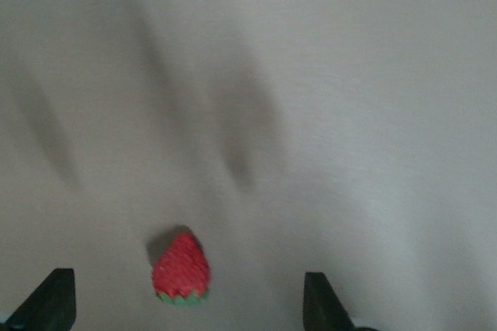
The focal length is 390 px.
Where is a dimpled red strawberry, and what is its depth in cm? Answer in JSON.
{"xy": [182, 272], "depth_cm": 19.8}
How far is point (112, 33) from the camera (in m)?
0.185
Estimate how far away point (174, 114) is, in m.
0.195
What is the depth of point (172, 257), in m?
0.203
